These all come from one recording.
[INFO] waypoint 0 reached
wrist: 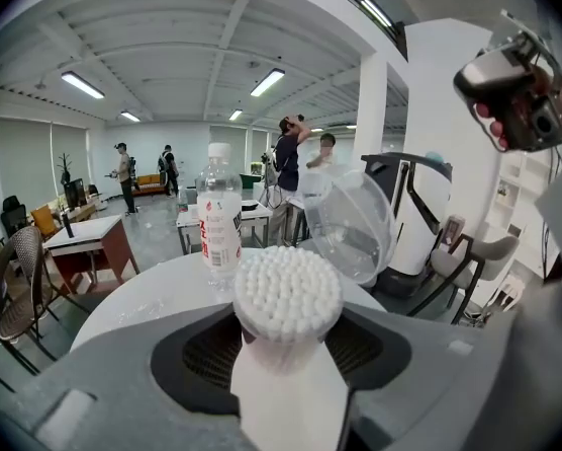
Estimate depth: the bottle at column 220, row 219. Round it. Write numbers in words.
nineteen centimetres
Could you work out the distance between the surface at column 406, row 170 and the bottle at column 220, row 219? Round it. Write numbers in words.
one hundred twenty centimetres
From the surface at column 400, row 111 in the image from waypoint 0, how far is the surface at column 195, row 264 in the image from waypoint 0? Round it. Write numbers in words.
four hundred ninety-six centimetres
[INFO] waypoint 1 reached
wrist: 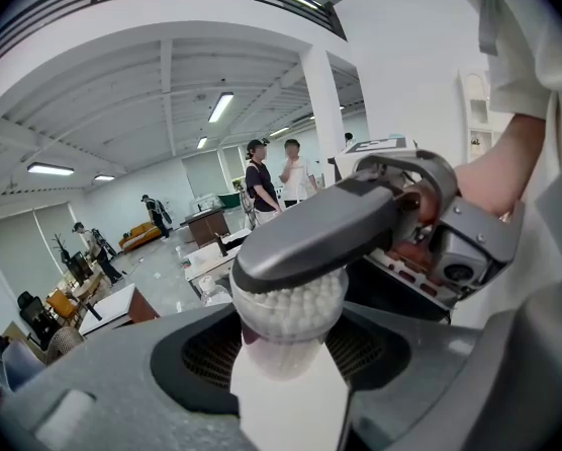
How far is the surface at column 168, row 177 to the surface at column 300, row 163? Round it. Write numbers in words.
five hundred nineteen centimetres
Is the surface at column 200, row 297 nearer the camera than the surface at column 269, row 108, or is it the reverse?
the surface at column 200, row 297
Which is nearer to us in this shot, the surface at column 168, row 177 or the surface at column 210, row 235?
the surface at column 210, row 235
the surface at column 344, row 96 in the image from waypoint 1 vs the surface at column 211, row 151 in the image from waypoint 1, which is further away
the surface at column 211, row 151 in the image from waypoint 1
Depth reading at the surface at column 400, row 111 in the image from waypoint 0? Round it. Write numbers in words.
two hundred seventy-two centimetres
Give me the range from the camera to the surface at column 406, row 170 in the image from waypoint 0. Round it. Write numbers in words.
eighty-four centimetres
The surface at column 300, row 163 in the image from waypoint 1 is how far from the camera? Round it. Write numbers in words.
two hundred sixteen centimetres
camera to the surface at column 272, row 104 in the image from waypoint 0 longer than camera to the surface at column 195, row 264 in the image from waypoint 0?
yes
